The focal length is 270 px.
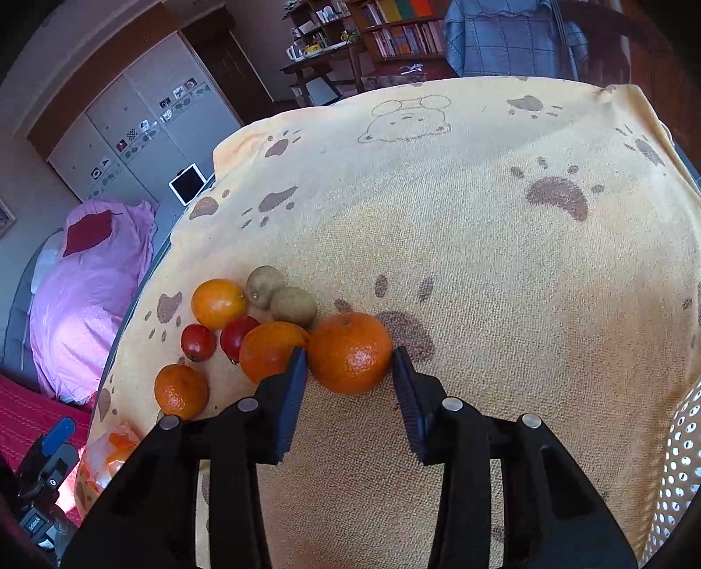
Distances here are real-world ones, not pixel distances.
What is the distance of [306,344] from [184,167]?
3.740 m

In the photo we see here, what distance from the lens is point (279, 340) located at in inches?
5.11

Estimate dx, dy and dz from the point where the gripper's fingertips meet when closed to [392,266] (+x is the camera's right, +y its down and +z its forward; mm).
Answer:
(26, -48, 29)

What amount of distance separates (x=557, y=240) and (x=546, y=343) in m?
0.062

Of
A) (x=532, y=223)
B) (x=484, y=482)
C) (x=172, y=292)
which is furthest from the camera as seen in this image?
(x=172, y=292)

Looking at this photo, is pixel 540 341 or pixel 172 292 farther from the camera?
pixel 172 292

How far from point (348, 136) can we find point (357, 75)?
1.800 metres

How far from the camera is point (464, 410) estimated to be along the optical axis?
0.074 m

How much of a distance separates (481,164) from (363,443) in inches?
7.69

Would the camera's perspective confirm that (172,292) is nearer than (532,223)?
No

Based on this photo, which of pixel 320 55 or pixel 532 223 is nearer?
pixel 532 223

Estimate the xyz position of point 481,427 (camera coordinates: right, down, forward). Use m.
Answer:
(0.040, 0.042, 0.065)

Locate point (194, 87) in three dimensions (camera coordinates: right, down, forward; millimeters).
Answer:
(-1891, -2474, 2242)

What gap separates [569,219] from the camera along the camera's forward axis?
0.119 meters

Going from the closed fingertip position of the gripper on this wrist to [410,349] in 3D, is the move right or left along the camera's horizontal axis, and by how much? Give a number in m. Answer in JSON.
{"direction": "right", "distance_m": 0.031}

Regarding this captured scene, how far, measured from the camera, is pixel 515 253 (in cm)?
12.8

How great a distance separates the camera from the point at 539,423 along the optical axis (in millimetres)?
62

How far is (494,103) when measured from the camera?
21.0cm

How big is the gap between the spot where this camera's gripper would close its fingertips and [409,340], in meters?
0.032

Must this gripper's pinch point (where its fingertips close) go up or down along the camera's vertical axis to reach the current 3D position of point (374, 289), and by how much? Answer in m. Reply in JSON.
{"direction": "up", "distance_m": 0.035}

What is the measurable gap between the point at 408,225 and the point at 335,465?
0.476 feet

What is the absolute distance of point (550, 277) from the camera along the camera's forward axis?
113mm

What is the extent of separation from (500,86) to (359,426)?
1.217ft

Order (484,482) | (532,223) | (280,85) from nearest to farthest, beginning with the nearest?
1. (484,482)
2. (532,223)
3. (280,85)

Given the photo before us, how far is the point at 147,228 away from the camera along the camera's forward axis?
60.20 inches

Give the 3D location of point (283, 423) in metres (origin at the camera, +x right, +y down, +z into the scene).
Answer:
(-0.020, 0.044, 0.077)

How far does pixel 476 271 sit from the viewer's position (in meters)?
0.134
